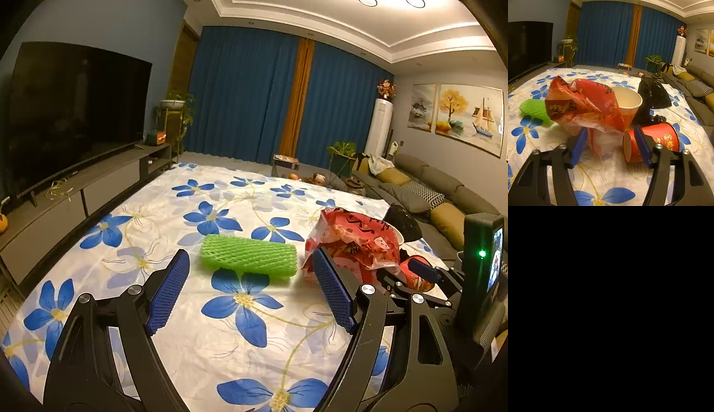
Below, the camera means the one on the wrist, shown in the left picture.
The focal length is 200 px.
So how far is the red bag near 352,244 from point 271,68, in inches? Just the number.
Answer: 131.8
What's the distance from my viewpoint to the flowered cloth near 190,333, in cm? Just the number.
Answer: 14.8
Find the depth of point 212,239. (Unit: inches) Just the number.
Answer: 9.9
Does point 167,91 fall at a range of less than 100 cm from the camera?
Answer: no
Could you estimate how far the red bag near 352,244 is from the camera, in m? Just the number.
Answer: 0.189
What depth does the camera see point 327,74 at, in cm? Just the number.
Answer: 260.5
